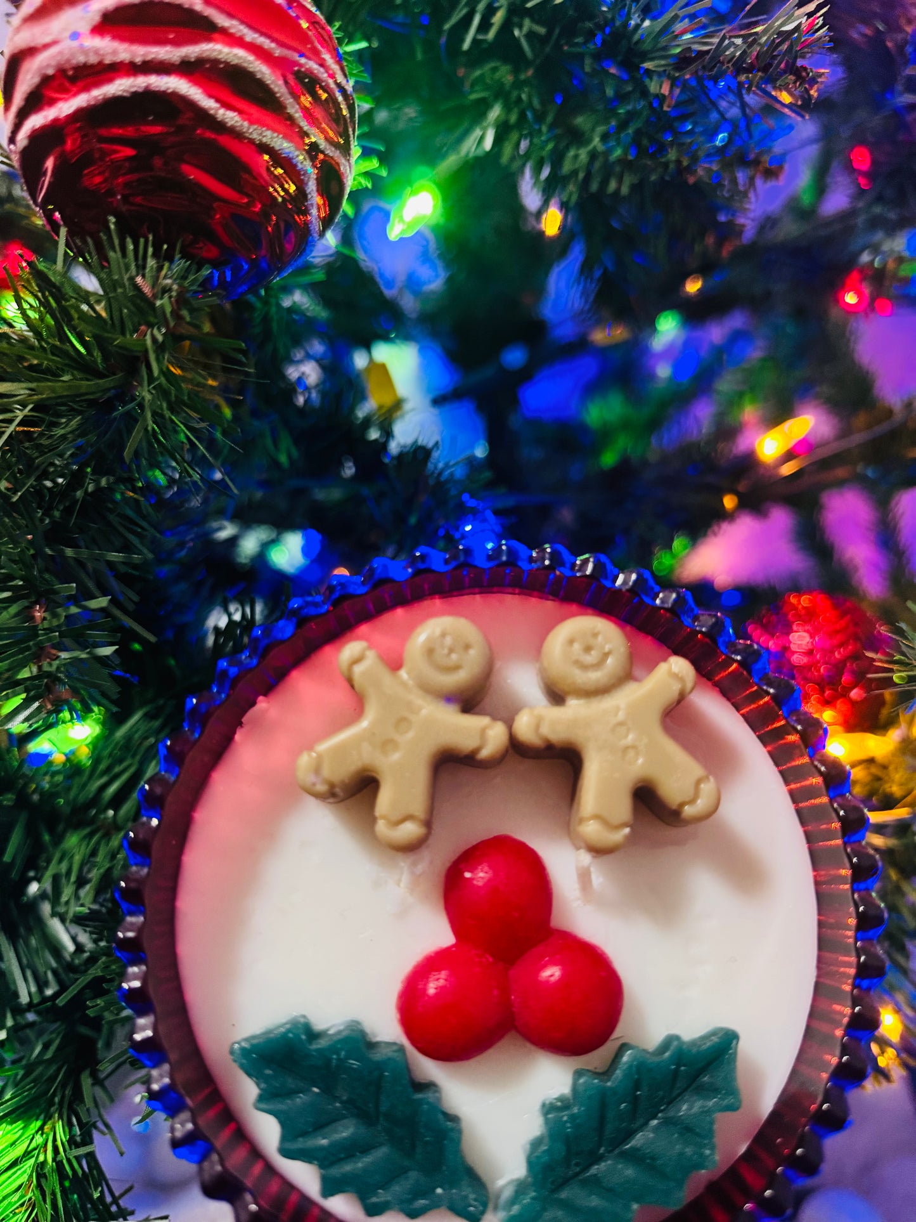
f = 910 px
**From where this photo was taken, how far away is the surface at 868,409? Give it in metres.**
0.194 m

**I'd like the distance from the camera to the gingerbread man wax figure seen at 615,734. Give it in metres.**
0.130 m

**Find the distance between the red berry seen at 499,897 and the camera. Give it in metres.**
0.125 m

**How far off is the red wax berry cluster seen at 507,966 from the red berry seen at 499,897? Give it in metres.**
0.011 m

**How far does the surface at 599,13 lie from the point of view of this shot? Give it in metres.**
0.144 m

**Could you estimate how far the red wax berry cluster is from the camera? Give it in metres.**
0.128 m

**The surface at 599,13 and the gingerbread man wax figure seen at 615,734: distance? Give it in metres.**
0.113 m

